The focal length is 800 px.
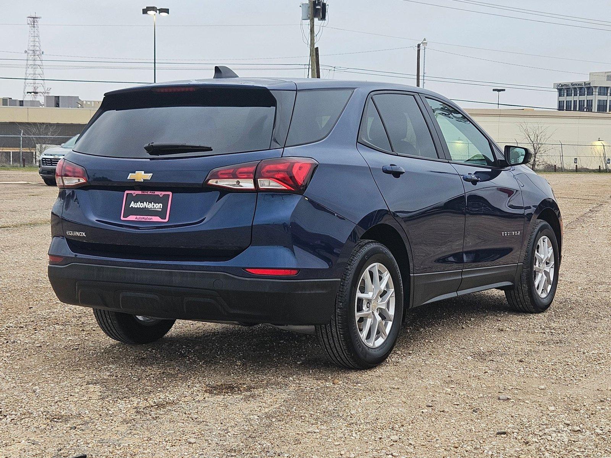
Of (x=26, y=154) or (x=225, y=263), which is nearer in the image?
(x=225, y=263)

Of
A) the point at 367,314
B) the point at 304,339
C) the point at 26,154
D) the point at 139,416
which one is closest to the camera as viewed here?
the point at 139,416

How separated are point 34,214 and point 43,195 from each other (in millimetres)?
4967

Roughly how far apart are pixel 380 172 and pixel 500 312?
2.61m

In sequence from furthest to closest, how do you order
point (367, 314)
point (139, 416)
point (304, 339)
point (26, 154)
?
point (26, 154)
point (304, 339)
point (367, 314)
point (139, 416)

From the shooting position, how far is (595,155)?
67.8m

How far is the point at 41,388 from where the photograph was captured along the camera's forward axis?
15.1ft

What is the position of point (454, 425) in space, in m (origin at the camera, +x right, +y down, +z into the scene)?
(0.74, 0.98, 3.97)

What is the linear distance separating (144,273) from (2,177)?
26.3 meters

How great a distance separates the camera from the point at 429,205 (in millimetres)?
5461

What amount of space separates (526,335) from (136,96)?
3.38 metres

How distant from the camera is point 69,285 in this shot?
4766 mm

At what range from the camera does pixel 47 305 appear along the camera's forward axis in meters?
7.02

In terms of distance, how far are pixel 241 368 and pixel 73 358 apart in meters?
1.17

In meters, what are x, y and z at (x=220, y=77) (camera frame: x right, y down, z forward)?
(-0.55, -0.98, 5.12)

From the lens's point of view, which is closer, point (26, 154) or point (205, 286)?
point (205, 286)

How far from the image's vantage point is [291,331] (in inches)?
191

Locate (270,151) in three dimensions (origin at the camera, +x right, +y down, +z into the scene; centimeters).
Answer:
(-19, -43, 440)

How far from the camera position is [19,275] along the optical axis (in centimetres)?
859

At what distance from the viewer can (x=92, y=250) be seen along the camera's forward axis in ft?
15.5

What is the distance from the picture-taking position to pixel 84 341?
5.79 metres

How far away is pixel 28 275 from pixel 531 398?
235 inches
